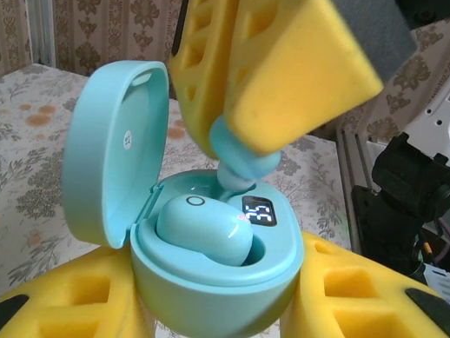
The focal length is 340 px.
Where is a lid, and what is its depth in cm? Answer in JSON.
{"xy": [98, 133], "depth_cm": 5.7}
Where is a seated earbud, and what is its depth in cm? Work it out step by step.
Pixel: (201, 224)
Edges: (162, 209), (251, 244)
Apparent span = √((251 - 162)² + (244 - 209)²) = 96 px
Real span ≈ 2.0 cm
Depth = focal length × real span / apparent span = 340 × 2.0 / 96 = 7.1 cm
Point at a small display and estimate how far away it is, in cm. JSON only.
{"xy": [259, 211], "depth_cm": 8.6}
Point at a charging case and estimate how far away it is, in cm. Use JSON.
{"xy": [199, 296], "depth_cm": 6.0}
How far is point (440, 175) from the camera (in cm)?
37.2
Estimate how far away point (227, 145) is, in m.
0.085
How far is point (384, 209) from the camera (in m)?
0.442
